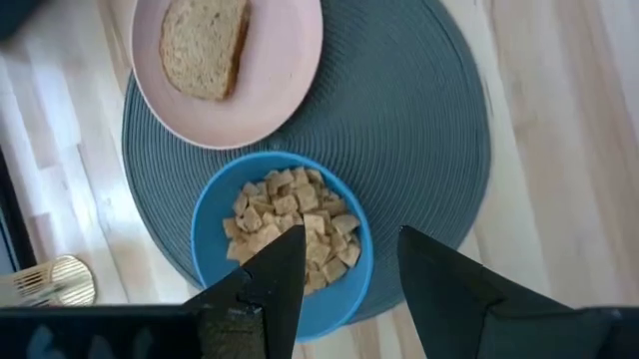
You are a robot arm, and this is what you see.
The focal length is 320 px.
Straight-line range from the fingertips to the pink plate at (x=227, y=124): 9.4 inches.
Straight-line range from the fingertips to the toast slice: 10.8 inches.
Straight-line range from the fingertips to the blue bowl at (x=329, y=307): 6.9 inches.
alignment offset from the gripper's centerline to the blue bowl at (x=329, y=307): Left 0.2 inches; down 5.2 inches.
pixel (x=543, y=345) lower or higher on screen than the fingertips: Lower.
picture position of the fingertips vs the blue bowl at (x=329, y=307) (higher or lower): Higher.
